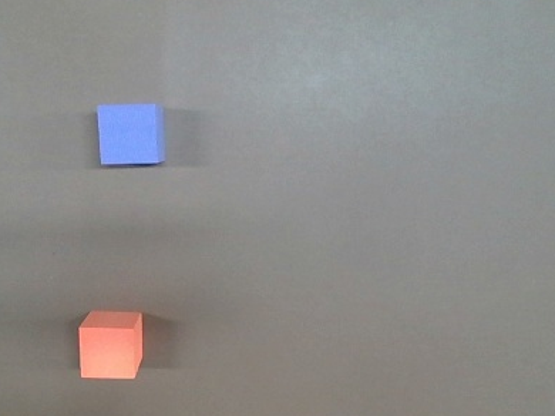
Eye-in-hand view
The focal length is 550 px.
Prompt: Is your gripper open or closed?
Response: I can't tell, because no part of my gripper is visible in this view.

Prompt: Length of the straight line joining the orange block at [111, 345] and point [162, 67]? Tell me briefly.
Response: ~31.2 cm

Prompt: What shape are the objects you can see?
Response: They are both cubes.

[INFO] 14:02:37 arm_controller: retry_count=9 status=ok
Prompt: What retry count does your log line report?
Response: 9 retries

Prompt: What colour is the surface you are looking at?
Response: Grey

